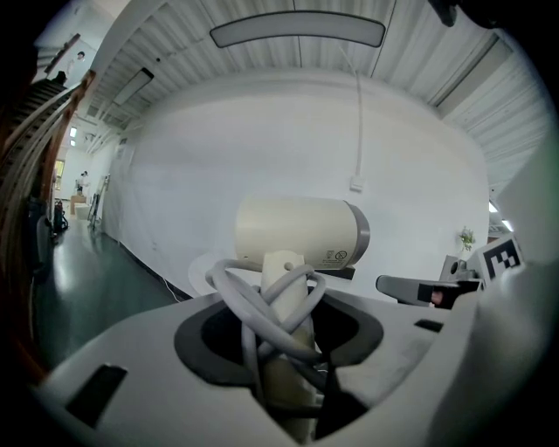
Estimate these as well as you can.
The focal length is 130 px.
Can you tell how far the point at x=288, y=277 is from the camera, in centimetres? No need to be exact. 9 centimetres
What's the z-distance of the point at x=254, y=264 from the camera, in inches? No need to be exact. 4 inches
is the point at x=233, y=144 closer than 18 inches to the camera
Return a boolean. False
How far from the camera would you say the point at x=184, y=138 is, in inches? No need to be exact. 40 inches
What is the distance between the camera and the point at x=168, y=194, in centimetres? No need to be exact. 105 centimetres
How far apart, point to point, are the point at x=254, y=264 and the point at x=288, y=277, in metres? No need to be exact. 0.04 metres
